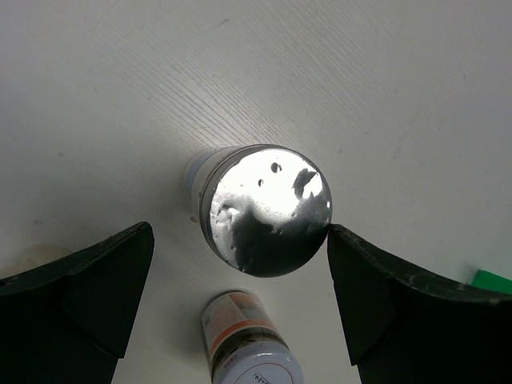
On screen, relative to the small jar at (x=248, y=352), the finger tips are higher.
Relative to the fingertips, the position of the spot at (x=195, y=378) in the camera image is lower.
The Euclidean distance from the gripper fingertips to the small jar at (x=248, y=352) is 4.0 in.
